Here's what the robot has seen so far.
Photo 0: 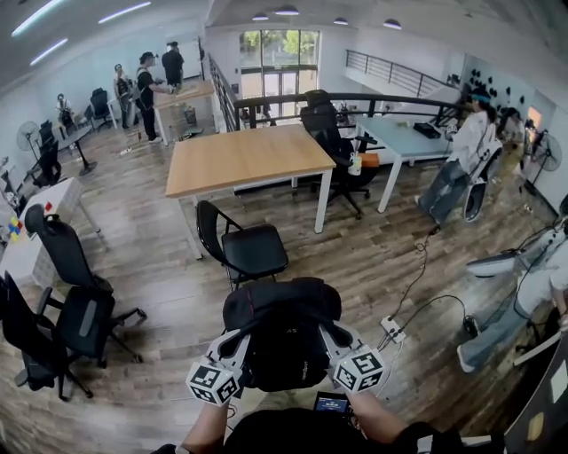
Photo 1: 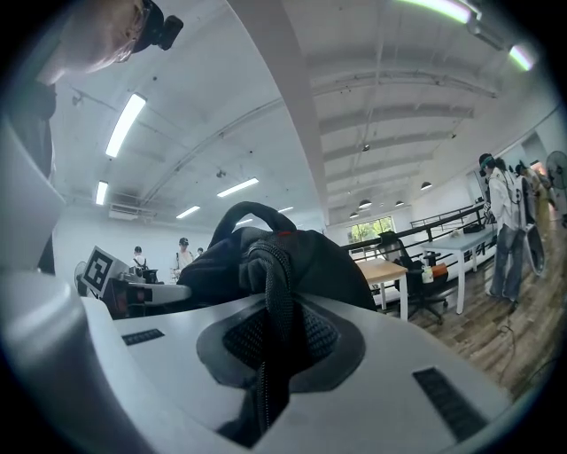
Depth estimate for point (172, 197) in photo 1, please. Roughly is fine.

Approximately 394 cm.

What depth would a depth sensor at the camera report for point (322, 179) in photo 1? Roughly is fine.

Depth: 219 cm.

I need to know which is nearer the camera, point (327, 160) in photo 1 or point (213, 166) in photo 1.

Point (213, 166) in photo 1.

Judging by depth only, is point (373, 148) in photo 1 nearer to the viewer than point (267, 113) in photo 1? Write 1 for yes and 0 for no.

0

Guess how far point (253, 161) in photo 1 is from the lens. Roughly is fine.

355 cm, roughly.

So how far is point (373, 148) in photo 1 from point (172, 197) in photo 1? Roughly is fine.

The distance is about 716 cm.

